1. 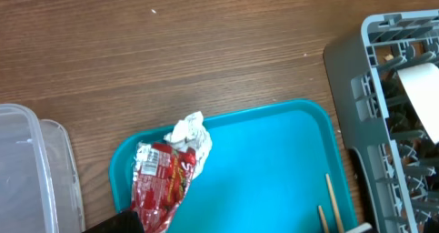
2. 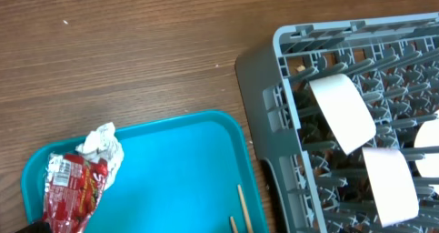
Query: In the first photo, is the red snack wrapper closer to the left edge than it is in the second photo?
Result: No.
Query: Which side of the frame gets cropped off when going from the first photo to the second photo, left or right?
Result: Left.
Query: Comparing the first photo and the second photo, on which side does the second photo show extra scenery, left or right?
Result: Right.
